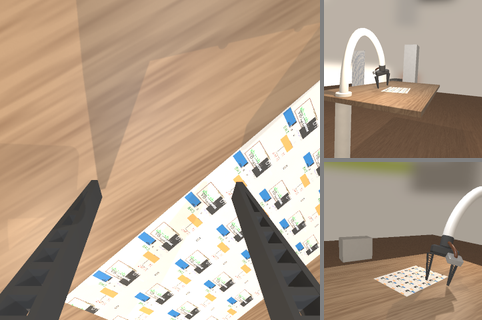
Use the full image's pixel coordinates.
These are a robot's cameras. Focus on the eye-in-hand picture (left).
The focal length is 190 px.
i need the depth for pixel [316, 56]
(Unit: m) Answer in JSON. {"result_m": 0.139}
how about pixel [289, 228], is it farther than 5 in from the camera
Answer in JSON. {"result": true}
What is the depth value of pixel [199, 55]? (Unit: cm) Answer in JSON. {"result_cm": 12.3}
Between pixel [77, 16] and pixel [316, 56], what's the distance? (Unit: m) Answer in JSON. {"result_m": 0.165}
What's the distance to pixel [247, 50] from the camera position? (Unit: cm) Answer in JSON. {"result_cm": 12.8}
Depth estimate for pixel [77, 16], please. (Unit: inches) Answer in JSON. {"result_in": 4.1}
